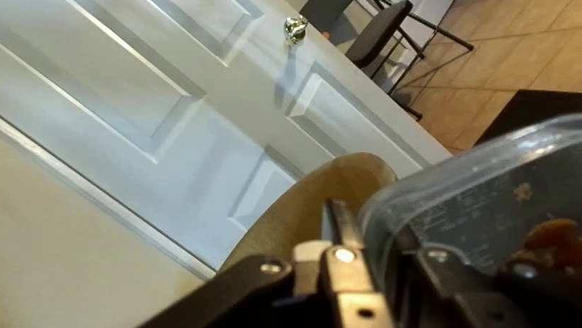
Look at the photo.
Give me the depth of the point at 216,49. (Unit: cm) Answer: 121.5cm
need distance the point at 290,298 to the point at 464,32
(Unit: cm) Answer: 301.0cm
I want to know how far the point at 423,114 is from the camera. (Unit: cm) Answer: 263.5cm
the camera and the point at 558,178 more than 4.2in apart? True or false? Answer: true
